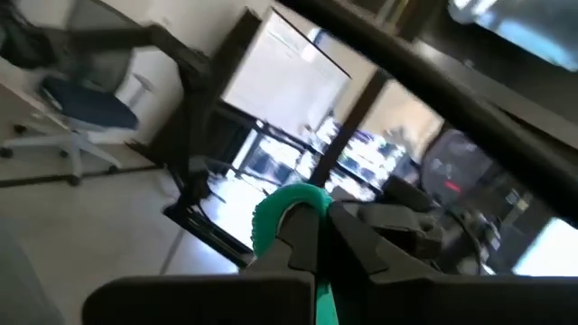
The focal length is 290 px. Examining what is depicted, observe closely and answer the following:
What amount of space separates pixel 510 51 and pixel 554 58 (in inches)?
14.62

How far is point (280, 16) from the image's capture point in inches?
94.15

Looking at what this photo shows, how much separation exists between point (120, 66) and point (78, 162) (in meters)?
0.739

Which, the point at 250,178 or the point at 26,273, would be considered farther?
the point at 250,178

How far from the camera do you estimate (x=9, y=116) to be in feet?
6.822

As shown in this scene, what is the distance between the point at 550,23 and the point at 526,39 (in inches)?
9.49

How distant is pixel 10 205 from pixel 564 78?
170.56 inches

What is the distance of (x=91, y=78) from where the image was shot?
2.024 meters

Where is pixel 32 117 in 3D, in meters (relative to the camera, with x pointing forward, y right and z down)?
(2.211, -2.007, -0.346)

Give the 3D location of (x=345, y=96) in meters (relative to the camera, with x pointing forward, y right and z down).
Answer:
(3.219, 0.563, -0.737)

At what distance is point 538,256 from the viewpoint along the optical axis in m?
2.924

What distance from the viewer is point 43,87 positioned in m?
1.708

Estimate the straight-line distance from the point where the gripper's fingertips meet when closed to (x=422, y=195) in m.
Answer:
0.210

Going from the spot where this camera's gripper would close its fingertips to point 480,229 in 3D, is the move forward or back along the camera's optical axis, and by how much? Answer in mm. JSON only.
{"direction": "forward", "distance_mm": 317}

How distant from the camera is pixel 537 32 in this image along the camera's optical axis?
239.7 centimetres

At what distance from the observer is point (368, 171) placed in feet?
10.775

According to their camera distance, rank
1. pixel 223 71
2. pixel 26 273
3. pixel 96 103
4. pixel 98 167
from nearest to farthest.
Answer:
pixel 26 273
pixel 96 103
pixel 98 167
pixel 223 71

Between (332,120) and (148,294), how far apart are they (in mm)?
3314

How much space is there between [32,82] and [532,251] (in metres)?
4.381

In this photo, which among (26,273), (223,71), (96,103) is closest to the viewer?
(26,273)

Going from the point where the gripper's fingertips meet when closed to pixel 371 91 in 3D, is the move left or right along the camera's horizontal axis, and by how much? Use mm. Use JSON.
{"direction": "right", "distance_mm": 150}

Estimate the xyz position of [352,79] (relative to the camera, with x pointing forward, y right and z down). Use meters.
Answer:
(3.162, 0.631, -0.901)

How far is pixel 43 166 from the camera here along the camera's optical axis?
72.24 inches

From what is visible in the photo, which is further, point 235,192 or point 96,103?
point 235,192

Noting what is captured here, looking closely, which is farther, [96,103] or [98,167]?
[98,167]

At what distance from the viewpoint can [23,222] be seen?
1.396 metres

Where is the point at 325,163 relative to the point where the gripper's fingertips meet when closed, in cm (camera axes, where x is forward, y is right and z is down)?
(52.0, 5.7, -1.7)
